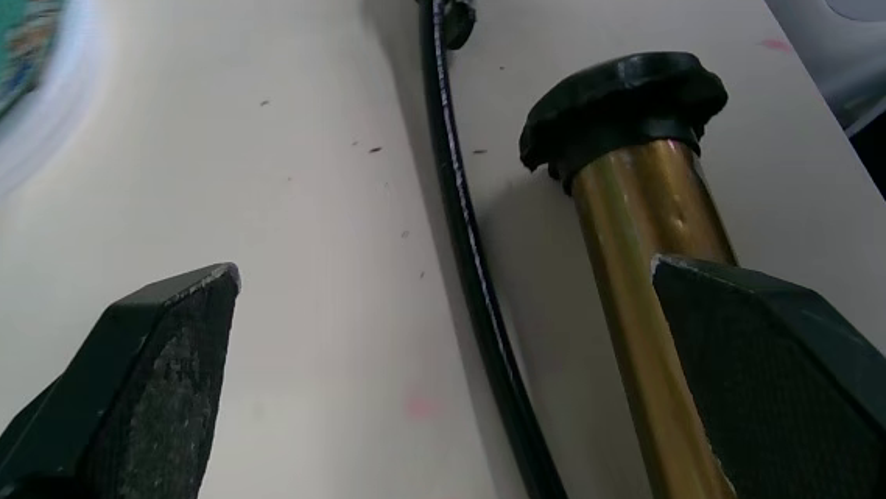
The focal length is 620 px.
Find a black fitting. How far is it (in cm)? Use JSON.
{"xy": [639, 99], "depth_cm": 13.6}
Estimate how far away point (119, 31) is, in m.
0.185
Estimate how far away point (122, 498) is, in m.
0.060
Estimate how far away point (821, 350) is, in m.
0.064
